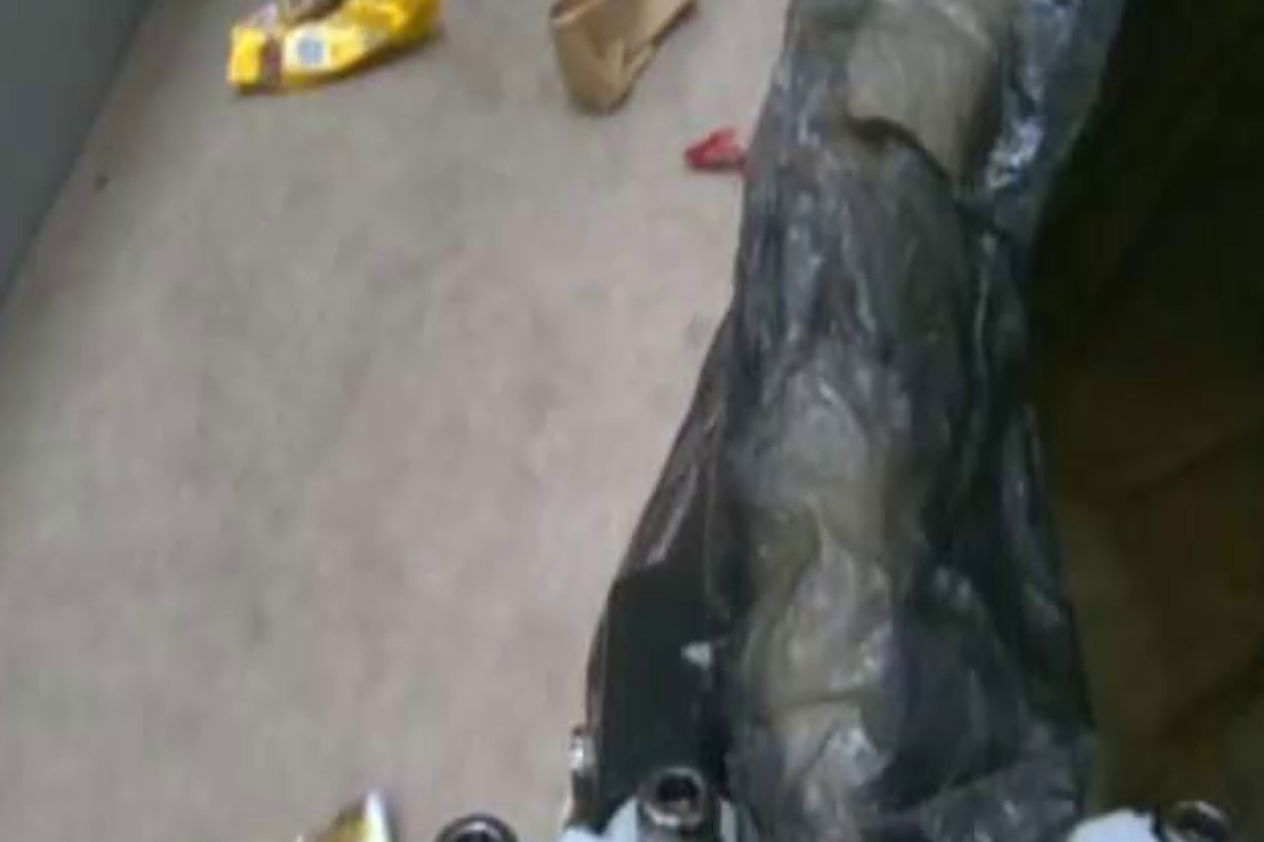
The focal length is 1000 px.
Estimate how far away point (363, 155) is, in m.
0.804
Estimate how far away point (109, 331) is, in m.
0.711
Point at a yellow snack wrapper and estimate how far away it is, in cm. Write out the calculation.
Position in the image: (302, 39)
Opposite edges: (229, 59), (440, 4)
Size in the image = sqrt((440 - 229)^2 + (59 - 4)^2) = 218 px
Actual size: about 18.8 cm
Distance from the camera = focal length * actual size / size in the image = 1000 * 18.8 / 218 = 86.2 cm
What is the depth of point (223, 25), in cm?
94.1
